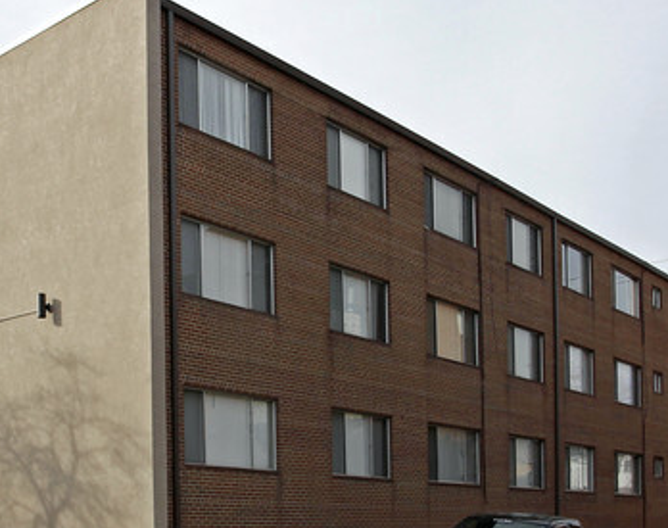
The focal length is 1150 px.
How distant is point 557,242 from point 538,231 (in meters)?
1.09

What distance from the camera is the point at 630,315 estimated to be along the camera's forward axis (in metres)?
37.6

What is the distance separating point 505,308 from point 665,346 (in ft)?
46.6

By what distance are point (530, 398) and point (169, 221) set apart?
1463 centimetres

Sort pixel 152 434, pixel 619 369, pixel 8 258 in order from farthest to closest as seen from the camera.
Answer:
pixel 619 369 → pixel 8 258 → pixel 152 434

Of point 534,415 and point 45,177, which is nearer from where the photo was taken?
point 45,177

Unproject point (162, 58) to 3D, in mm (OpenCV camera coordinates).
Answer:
(-2673, -3188, 17870)

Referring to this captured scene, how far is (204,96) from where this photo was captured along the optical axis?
748 inches

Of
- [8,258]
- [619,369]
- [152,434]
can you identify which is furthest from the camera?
[619,369]

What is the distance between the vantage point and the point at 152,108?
17.4 meters

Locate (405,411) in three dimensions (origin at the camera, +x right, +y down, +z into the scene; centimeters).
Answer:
(145, 300, 2337)

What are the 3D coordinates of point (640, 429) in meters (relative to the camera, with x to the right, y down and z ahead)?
(9.73, 5.27, 37.18)

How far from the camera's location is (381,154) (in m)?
24.0

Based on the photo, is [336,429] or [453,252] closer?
[336,429]

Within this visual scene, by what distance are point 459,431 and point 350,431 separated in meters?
4.95

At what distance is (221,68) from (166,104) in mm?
1921

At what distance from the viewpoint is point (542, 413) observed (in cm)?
3004

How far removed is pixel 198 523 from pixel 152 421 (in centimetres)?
183

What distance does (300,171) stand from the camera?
68.6 ft

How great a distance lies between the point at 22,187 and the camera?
19667mm

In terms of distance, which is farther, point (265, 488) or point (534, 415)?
point (534, 415)

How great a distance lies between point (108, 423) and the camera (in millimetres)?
17349

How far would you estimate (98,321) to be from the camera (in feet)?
58.3
